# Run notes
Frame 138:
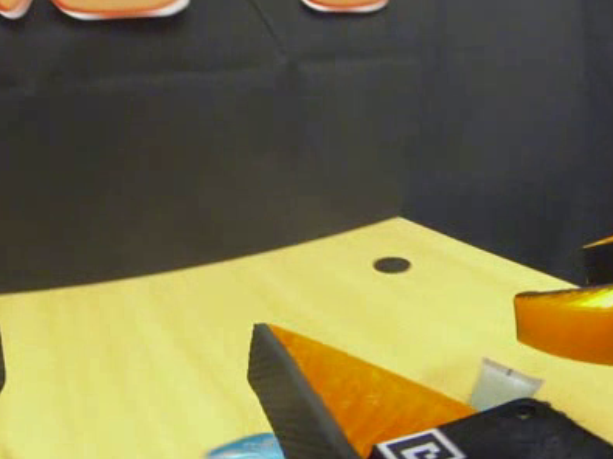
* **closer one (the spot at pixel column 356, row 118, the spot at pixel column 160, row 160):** spot at pixel column 160, row 160
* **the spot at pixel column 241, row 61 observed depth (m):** 0.550
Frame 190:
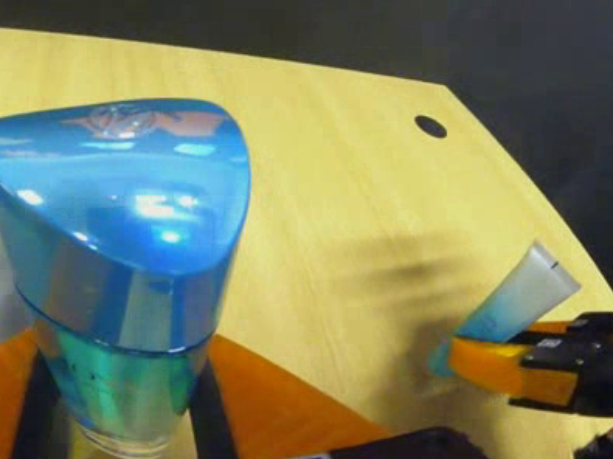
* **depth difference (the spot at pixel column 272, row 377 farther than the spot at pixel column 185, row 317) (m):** 0.048
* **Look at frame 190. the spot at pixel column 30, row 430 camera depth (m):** 0.089
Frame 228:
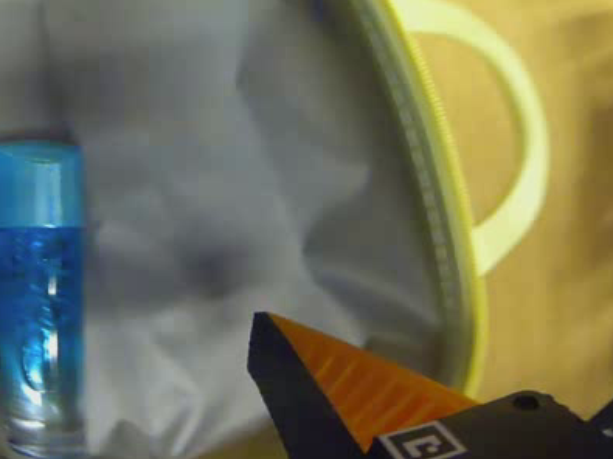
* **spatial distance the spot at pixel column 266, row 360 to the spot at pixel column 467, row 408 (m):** 0.068
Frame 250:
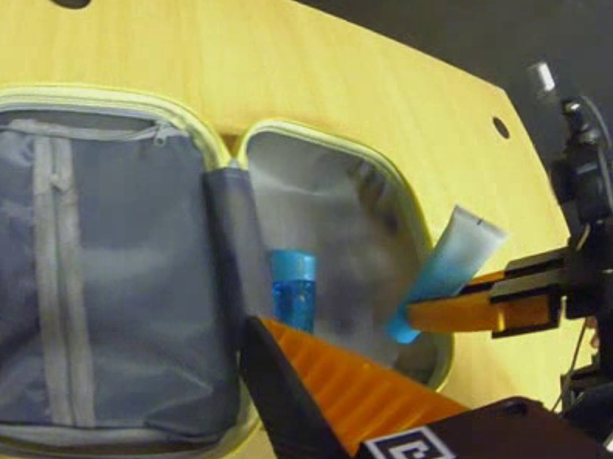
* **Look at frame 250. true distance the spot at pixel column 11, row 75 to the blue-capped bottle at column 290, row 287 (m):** 0.325
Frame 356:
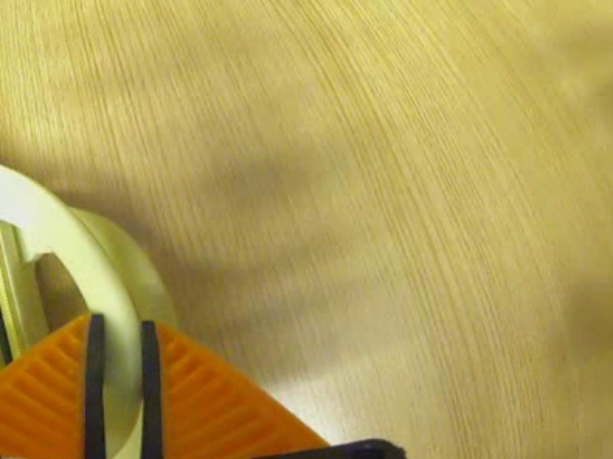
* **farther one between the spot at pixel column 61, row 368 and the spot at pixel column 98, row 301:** spot at pixel column 98, row 301
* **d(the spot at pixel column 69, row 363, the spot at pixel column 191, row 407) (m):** 0.036
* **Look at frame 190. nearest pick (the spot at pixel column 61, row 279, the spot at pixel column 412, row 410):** spot at pixel column 61, row 279
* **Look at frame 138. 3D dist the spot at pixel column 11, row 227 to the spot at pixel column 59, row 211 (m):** 0.063
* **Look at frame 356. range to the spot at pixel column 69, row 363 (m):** 0.119
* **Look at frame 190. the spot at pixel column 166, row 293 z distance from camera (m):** 0.075
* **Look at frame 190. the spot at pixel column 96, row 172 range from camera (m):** 0.069
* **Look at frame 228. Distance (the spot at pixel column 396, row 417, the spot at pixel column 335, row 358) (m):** 0.033
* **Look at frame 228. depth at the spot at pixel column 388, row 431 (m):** 0.102
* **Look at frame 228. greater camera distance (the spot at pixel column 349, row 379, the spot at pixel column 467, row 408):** spot at pixel column 349, row 379
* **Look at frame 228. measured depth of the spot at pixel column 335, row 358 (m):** 0.139
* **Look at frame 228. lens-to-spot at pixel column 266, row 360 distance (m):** 0.150
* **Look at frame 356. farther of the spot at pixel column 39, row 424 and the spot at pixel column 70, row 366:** spot at pixel column 70, row 366
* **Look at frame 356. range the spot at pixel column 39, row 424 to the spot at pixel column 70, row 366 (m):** 0.027
